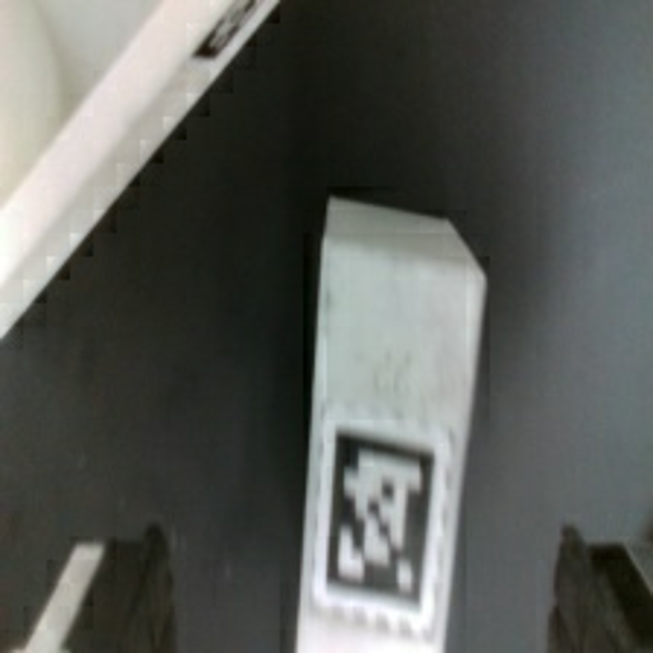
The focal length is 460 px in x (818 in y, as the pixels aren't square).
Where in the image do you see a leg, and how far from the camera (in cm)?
(395, 409), 8.9 cm

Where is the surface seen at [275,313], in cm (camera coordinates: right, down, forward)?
(-1.4, -0.1, 11.9)

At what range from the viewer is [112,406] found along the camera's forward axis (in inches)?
4.86

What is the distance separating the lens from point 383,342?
8.7 centimetres

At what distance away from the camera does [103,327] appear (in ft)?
0.395

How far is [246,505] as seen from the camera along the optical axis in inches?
4.98

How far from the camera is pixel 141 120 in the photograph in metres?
0.085

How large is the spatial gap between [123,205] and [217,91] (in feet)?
0.094

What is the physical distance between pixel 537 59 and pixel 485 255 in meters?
0.028

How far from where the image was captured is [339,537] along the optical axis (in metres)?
0.093

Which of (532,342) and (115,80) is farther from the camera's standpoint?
(532,342)

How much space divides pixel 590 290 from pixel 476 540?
47mm

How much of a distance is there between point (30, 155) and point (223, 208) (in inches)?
1.84

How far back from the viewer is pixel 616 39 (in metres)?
0.107

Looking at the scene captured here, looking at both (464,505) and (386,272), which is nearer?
(386,272)

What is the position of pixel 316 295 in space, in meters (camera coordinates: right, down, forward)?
(-0.004, -0.004, 0.118)

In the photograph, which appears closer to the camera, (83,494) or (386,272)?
(386,272)

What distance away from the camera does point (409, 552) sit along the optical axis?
0.093 m
